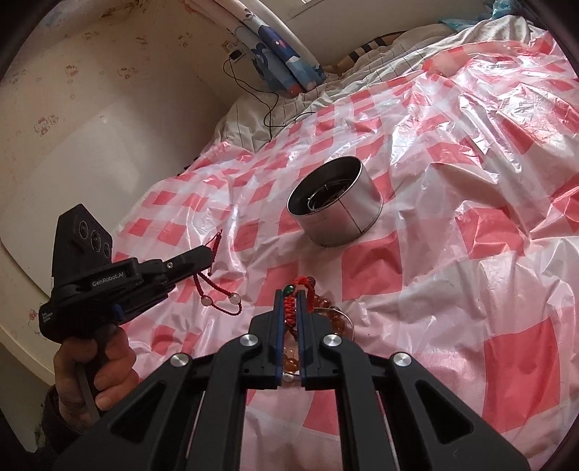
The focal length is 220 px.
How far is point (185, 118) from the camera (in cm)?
89.8
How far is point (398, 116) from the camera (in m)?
0.300
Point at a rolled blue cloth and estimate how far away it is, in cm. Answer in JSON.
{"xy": [286, 54], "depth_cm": 66.8}
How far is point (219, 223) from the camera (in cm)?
48.9
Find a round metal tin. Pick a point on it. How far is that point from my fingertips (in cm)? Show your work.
Where the fingertips would meet: pixel (292, 304), depth ≈ 12.9 cm
Round metal tin: pixel (335, 210), depth ≈ 19.9 cm
Ahead = object depth - fingertip depth = 19.9 - 12.9 = 7.0 cm
Right of the fingertips ≈ 3.9 cm
Down from the fingertips ≈ -6.6 cm
Total distance = √(ahead² + right² + down²) = √(7.0² + 3.9² + (-6.6)²) = 10.4 cm
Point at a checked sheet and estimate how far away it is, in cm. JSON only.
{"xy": [470, 254], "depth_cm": 11.5}
